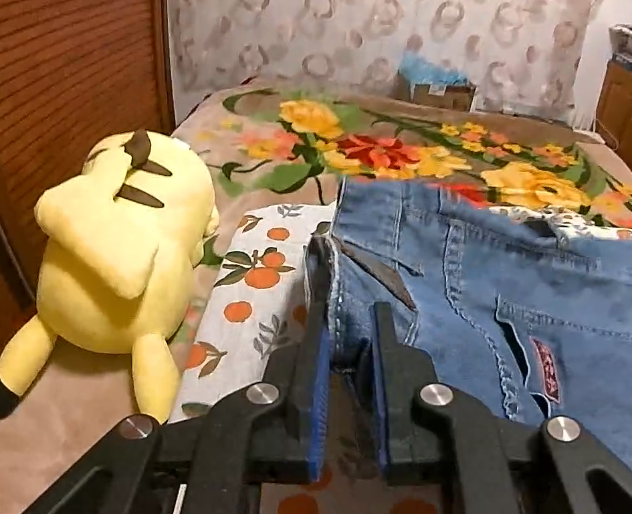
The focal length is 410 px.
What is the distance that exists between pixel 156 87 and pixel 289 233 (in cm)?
92.8

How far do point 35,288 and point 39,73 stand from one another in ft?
1.26

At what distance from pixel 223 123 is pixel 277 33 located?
1.04m

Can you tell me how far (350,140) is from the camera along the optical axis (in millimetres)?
1119

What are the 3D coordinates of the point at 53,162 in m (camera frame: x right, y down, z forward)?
(-0.503, -0.164, 0.661)

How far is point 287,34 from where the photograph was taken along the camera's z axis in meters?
1.81

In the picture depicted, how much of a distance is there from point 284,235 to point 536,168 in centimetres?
100.5

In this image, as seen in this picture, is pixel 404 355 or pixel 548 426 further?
pixel 404 355

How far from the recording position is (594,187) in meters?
1.01

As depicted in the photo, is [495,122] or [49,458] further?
[495,122]

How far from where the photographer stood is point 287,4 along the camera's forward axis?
1714mm

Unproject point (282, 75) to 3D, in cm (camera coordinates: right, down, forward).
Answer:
(-18.0, -90.2, 194.8)

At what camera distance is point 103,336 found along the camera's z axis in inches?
18.46

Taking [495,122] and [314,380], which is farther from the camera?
[495,122]

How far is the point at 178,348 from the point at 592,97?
2382 millimetres

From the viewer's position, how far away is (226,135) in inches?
39.60

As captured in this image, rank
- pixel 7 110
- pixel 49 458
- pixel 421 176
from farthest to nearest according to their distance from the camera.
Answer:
pixel 421 176 > pixel 7 110 > pixel 49 458

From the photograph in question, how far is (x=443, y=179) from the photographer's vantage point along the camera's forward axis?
0.98 m

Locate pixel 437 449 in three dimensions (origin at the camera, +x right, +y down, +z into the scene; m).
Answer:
(0.021, 0.035, 0.067)

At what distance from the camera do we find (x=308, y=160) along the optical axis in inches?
38.22

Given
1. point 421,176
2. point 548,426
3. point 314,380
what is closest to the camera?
point 548,426

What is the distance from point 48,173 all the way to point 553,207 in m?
1.13

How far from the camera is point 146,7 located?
0.88m
